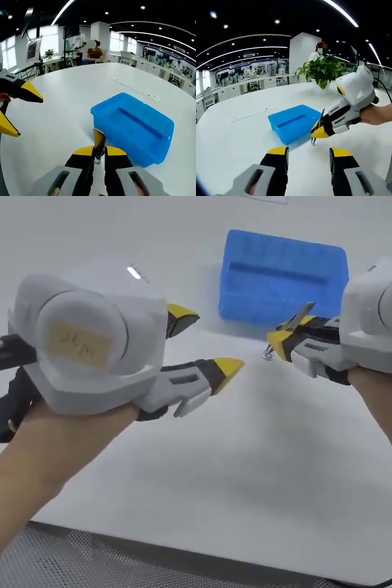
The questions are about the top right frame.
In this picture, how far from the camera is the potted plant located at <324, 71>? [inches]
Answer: 20.3 inches
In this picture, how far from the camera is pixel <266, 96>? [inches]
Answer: 27.8 inches
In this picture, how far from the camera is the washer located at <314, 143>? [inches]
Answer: 9.0 inches
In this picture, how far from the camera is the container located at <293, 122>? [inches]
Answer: 13.3 inches
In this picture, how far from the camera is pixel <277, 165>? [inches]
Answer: 2.4 inches
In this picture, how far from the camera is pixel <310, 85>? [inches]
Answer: 40.6 inches
